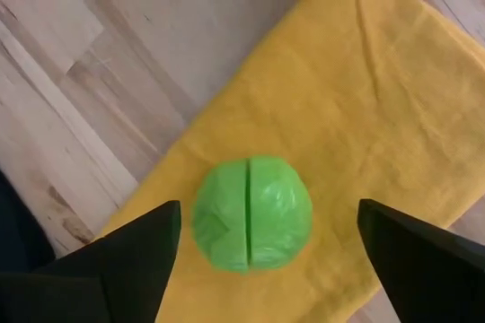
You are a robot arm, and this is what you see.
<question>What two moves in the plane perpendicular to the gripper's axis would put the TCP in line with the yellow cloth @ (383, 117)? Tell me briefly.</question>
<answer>It's 0.050 m to the right and 0.030 m up.</answer>
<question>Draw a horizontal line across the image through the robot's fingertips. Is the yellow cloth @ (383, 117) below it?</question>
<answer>No.</answer>
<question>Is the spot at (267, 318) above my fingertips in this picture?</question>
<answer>No.</answer>
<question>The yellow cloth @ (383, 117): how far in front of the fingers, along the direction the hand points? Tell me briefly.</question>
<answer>0.031 m more.</answer>
